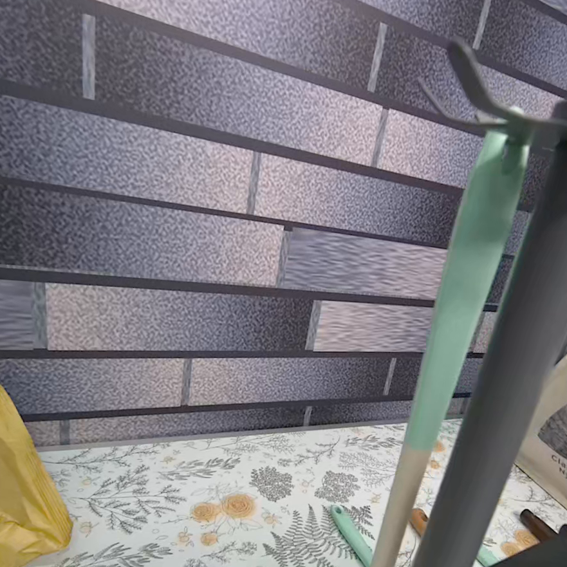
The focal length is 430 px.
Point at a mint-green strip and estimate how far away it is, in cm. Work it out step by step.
Pixel: (470, 246)
Endpoints: (440, 285), (485, 298)
Apparent size = √((485 − 440)² + (298 − 285)²) = 47 px
Real size ≈ 1.6 cm
Depth = focal length × real size / apparent size = 430 × 1.6 / 47 = 14.6 cm
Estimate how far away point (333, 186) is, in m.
0.595
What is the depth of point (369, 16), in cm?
52.8
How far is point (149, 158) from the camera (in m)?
0.491
